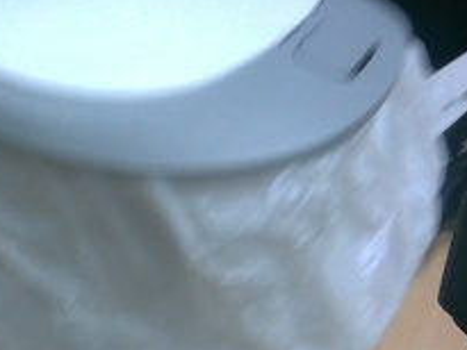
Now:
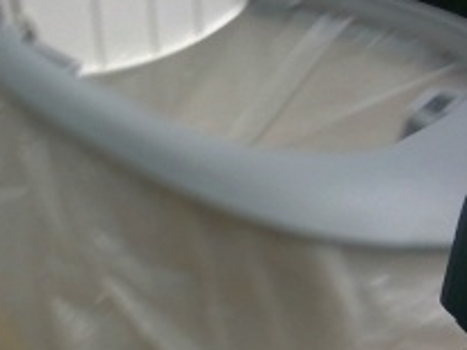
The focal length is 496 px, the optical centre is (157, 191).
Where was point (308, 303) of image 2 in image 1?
[153, 230]
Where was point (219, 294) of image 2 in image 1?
[84, 234]
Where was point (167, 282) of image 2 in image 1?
[41, 232]
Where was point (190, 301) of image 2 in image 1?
[63, 244]
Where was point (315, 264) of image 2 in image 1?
[150, 196]
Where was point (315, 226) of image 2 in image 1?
[143, 163]
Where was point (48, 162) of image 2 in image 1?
out of view
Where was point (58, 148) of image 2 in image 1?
out of view
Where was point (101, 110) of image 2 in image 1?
out of view
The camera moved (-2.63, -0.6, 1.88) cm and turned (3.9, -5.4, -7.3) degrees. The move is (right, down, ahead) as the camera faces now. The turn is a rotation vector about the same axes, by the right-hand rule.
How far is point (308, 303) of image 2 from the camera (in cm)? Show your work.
Same point in image 1: (153, 230)
Lens distortion: small
Corrected for the turn = (153, 230) rotated by (-3.9, 5.4, 7.3) degrees = (193, 266)
Disparity in x = 193 - 308 = -115 px
Pixels from centre = 193 - 157 = 36 px
Depth = (focal length · move right - pixels from centre · move ahead) / disparity = (496 · (-2.63) - 36 · 1.88) / (-115) = (-1304.48 - 67.68) / (-115) = -1372.16 / (-115) = 11.9 cm
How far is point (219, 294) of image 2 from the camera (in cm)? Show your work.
Same point in image 1: (84, 234)
Lens distortion: small
Corrected for the turn = (84, 234) rotated by (-3.9, 5.4, 7.3) degrees = (124, 261)
Disparity in x = 124 - 219 = -95 px
Pixels from centre = 124 - 157 = -33 px
Depth = (focal length · move right - pixels from centre · move ahead) / disparity = (496 · (-2.63) - (-33) · 1.88) / (-95) = (-1304.48 - (-62.04)) / (-95) = -1242.44 / (-95) = 13.1 cm
